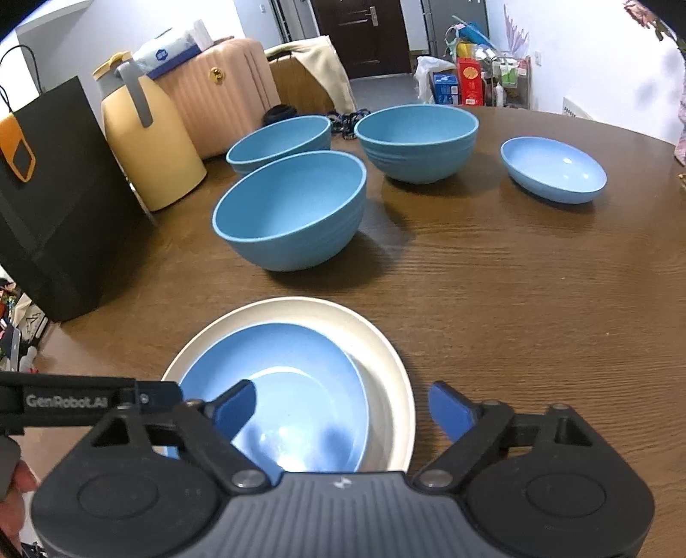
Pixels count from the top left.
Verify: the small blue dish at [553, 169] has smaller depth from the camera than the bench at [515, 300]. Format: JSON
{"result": false}

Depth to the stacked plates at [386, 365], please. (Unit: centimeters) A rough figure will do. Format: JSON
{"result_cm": 20}

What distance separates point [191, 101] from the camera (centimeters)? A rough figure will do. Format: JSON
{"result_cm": 46}

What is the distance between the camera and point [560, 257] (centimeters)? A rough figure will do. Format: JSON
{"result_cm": 25}

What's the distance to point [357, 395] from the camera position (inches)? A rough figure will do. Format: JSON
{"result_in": 8}

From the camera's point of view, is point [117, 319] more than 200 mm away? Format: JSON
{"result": true}

